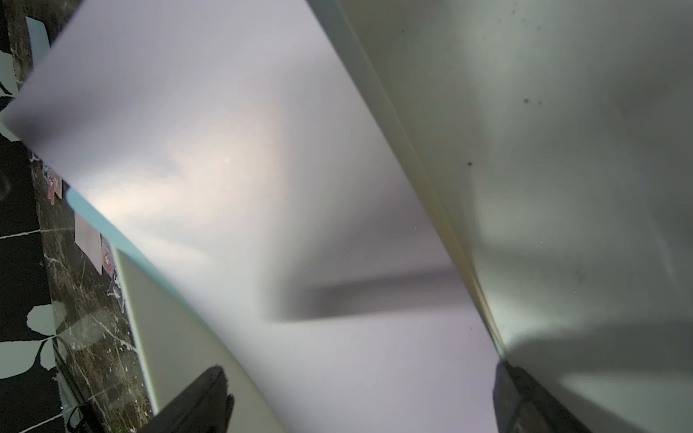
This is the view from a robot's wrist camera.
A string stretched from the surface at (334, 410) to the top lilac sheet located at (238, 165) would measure ten centimetres.
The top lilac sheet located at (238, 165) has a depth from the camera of nine centimetres.
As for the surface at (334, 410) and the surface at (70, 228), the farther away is the surface at (70, 228).
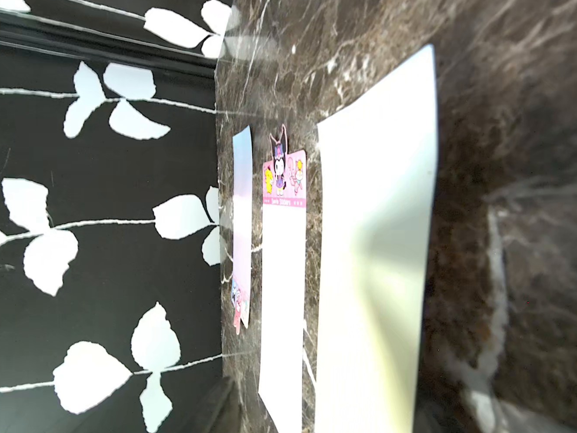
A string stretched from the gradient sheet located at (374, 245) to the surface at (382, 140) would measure four centimetres.
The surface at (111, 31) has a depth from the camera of fifty centimetres.
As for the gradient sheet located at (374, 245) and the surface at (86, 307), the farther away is the surface at (86, 307).
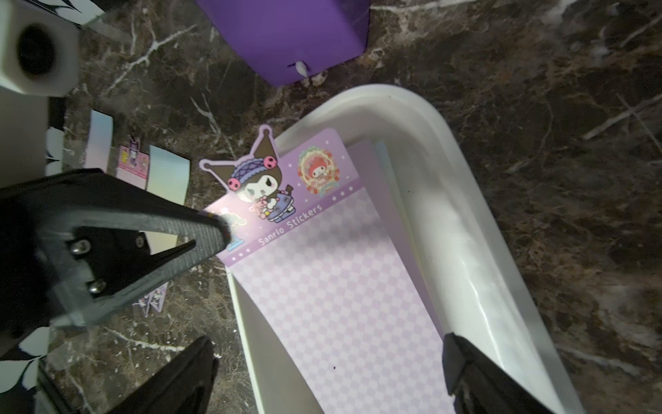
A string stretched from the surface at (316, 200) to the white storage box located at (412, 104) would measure seven centimetres.
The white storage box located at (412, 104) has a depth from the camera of twelve centimetres.
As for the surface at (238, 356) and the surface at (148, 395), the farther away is the surface at (238, 356).
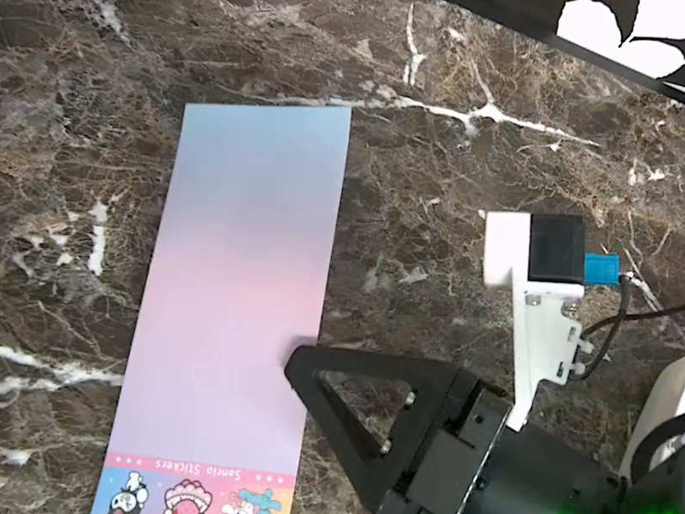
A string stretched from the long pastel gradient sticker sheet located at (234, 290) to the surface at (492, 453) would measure nineteen centimetres.
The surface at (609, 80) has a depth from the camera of forty-eight centimetres.
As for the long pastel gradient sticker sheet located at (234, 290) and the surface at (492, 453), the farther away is the long pastel gradient sticker sheet located at (234, 290).
